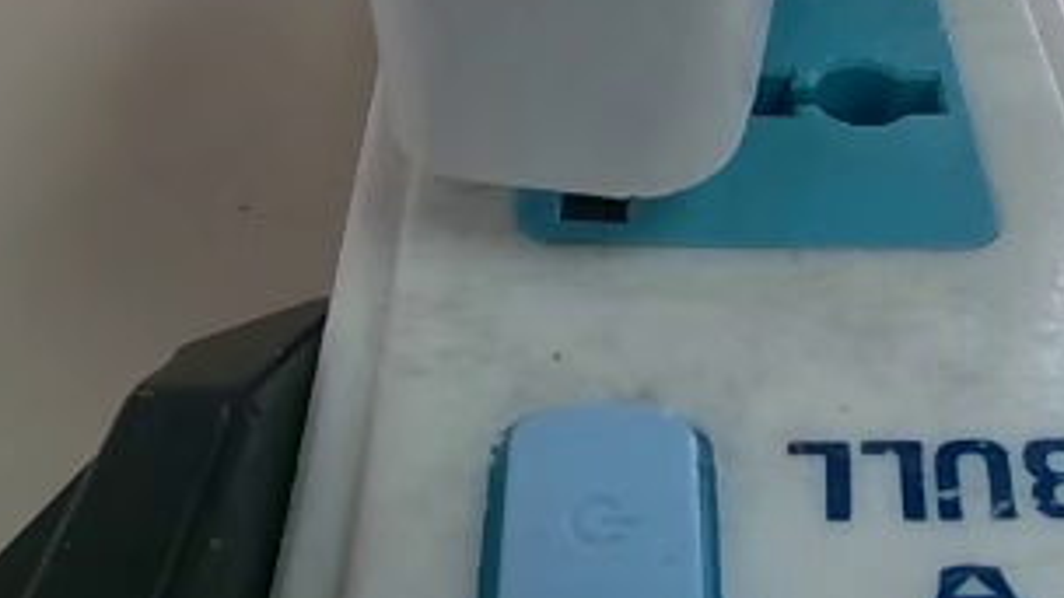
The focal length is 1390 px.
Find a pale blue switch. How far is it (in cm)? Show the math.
Position in the image: (607, 543)
Edge pixels: (495, 566), (708, 566)
Apparent size = 708 - 495 = 213 px
Actual size: about 1.1 cm
Distance from the camera = focal length * actual size / apparent size = 1390 * 1.1 / 213 = 7.2 cm
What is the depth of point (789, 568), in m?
0.077
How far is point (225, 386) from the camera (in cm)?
8.3
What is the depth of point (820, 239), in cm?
9.4
